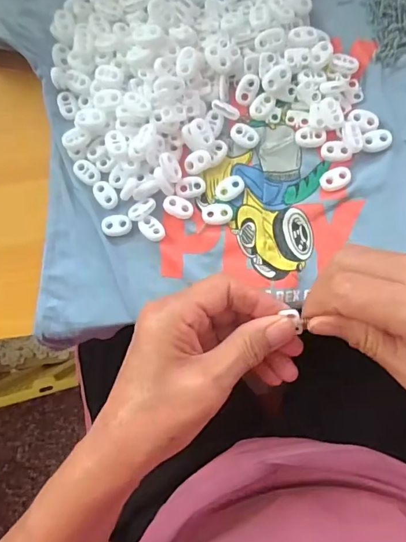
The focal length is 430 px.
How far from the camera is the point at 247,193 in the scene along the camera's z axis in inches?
12.69

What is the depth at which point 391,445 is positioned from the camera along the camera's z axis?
460mm

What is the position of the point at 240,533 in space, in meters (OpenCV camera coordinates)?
(0.024, 0.171, 0.280)

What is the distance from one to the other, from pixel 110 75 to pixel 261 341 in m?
0.22

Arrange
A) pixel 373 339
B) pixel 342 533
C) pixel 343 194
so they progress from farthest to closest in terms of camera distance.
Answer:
pixel 343 194 → pixel 342 533 → pixel 373 339

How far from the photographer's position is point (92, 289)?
1.064 ft

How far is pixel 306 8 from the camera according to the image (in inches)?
12.60

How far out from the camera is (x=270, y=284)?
0.31 m

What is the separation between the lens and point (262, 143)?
32.5 centimetres

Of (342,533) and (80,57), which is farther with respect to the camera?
(80,57)

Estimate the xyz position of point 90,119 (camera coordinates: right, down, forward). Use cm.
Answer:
(-8.3, -11.1, 31.6)

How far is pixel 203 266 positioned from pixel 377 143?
6.12 inches

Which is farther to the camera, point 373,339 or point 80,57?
point 80,57

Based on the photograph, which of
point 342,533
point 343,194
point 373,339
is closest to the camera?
point 373,339

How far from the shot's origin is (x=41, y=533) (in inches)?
9.33

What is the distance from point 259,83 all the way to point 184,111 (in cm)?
6.0

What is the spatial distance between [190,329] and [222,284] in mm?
31

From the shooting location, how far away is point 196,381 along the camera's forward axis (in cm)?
22.0

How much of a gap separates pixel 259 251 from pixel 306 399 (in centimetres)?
25.1

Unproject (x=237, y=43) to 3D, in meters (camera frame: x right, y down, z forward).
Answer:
(0.026, -0.169, 0.318)

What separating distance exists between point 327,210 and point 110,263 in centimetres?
16.6

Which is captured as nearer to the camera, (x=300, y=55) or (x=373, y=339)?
(x=373, y=339)

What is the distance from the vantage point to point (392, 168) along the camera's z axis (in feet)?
1.04
